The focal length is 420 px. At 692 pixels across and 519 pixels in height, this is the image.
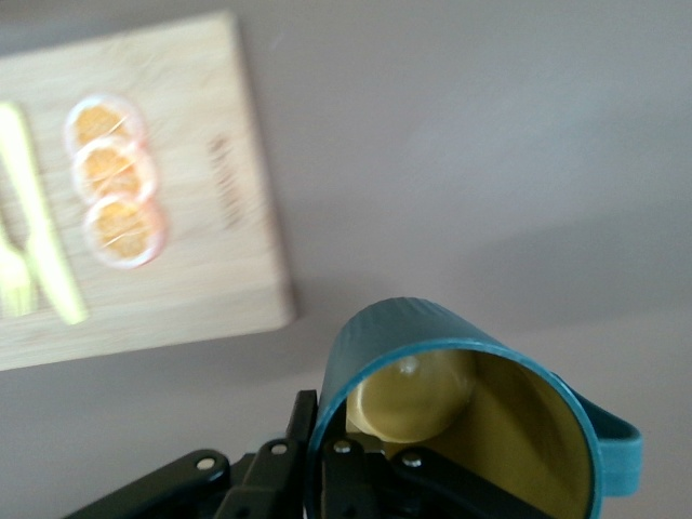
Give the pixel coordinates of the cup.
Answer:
[433, 353]

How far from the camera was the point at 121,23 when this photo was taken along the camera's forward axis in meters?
0.310

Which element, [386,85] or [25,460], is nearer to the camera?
[386,85]

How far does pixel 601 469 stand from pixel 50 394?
0.418 meters

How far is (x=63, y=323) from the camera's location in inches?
13.42

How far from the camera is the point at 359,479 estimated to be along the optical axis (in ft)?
0.321

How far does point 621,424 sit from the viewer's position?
0.171m

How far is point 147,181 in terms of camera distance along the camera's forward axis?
1.047 feet

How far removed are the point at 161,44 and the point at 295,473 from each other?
0.317 metres

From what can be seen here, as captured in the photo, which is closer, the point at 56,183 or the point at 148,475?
the point at 148,475

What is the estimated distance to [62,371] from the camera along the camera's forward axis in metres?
0.361

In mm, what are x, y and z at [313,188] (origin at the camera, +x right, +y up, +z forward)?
(-29, 58, 335)

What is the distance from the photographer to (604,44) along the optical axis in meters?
0.308

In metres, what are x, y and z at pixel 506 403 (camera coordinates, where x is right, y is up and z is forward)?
(0.070, -0.064, 0.186)

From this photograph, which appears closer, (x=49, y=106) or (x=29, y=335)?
(x=49, y=106)

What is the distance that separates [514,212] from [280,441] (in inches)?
10.85

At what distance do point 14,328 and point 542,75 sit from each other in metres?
0.465

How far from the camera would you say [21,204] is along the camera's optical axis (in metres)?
0.324
